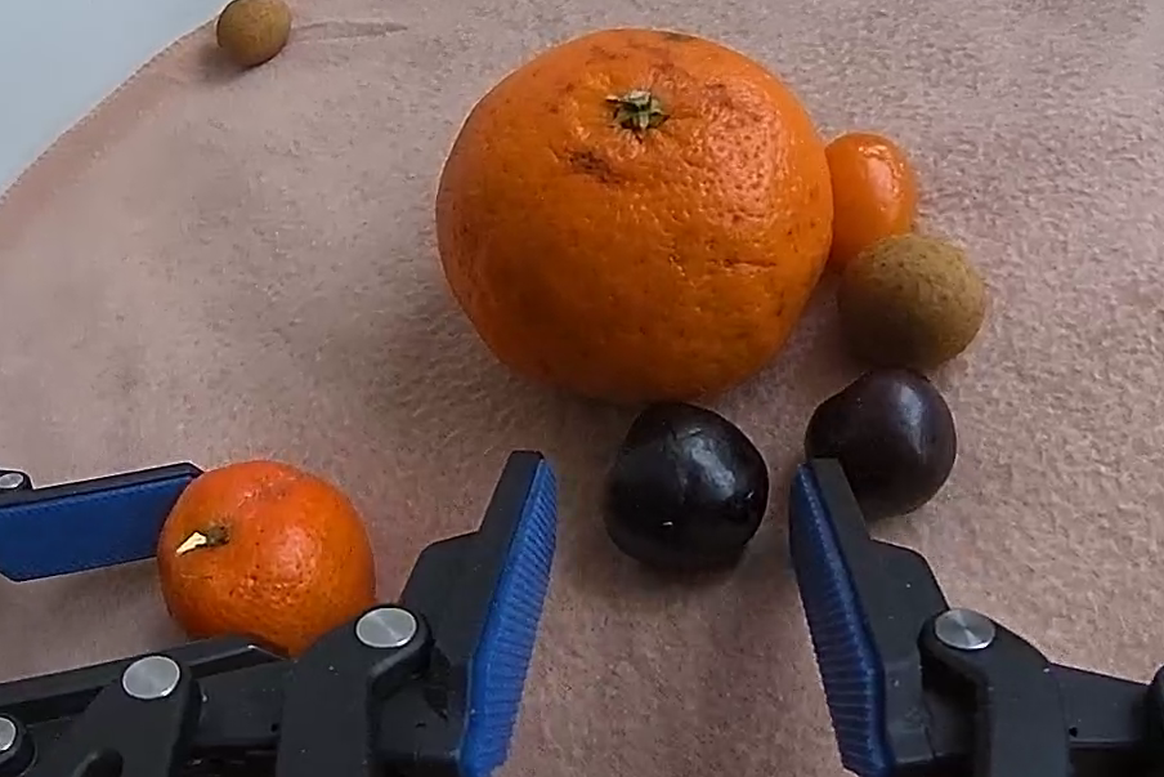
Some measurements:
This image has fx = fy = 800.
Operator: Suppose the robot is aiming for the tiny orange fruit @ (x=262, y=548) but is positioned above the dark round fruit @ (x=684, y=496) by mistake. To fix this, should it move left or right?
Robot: Left.
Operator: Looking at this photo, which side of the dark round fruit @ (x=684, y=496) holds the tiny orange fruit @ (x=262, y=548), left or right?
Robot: Left.
